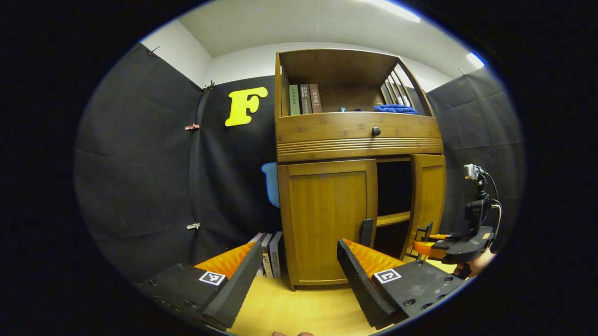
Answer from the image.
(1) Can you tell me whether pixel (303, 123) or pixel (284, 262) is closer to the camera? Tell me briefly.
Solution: Pixel (303, 123), I think.
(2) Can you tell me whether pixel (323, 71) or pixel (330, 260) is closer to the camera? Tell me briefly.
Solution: Pixel (330, 260), I think.
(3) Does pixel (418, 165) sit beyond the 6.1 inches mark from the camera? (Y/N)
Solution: Y
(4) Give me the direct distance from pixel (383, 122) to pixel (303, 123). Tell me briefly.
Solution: Roughly 9.6 inches in a straight line.
